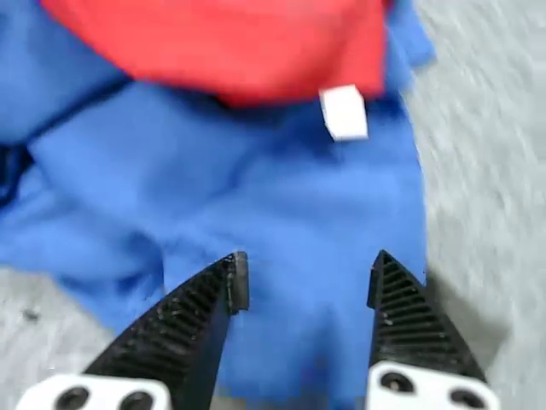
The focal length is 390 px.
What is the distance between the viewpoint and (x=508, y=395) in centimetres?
18.4

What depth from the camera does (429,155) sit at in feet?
0.630

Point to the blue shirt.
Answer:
[257,196]

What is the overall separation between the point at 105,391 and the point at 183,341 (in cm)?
2.0

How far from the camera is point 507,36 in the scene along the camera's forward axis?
0.208m

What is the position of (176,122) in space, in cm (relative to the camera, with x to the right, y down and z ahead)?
(-2.9, -2.6, 13.1)

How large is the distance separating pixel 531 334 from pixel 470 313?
0.036 m

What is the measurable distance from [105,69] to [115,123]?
17 millimetres

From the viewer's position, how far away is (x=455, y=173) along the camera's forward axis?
0.633 feet

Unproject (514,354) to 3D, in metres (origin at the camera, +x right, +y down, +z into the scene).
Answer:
(0.122, 0.074, 0.187)

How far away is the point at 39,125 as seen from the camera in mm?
124

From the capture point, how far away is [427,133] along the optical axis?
19.3 centimetres

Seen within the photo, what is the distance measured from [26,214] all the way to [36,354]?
0.058 m

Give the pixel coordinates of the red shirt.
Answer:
(221, 38)

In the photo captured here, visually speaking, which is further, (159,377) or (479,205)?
(479,205)

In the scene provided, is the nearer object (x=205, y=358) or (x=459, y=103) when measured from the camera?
(x=205, y=358)

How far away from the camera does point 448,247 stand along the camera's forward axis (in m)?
0.187

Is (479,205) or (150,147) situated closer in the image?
(150,147)

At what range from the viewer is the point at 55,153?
0.411 ft
